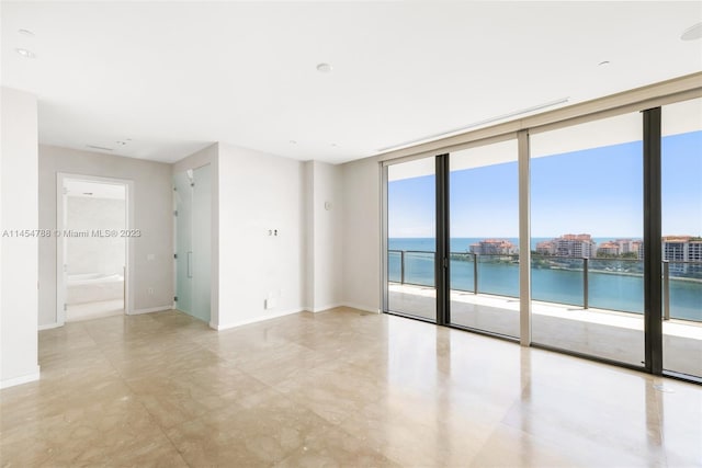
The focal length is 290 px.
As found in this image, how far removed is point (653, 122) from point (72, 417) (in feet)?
19.6

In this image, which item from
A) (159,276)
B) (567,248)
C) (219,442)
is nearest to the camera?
(219,442)

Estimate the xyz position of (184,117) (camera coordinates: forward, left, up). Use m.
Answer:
(3.64, 2.06, 1.44)

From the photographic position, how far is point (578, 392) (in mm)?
2684

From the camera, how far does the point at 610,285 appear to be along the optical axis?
4562 millimetres

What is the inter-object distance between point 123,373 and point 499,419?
3.70 metres

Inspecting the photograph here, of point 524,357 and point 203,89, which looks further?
point 524,357

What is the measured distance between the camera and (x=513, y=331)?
14.4 ft

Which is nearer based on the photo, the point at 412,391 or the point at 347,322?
the point at 412,391

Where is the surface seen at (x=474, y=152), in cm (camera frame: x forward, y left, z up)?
(464, -195, 128)

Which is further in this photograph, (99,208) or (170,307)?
(99,208)

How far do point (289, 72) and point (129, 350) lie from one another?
3922 millimetres

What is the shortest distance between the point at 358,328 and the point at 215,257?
8.26 feet

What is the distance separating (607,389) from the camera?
2.73 m

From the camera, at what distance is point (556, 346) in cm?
371

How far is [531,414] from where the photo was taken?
7.71 ft

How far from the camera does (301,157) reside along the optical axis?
5555 millimetres

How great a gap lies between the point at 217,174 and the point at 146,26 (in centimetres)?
277

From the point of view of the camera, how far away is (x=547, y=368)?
3182 millimetres

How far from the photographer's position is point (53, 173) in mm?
4848

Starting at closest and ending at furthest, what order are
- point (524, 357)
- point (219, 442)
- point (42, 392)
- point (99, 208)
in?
point (219, 442) < point (42, 392) < point (524, 357) < point (99, 208)

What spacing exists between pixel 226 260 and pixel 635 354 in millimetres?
5543

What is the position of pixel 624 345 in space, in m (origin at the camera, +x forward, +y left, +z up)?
(3.71, -3.45, -1.41)
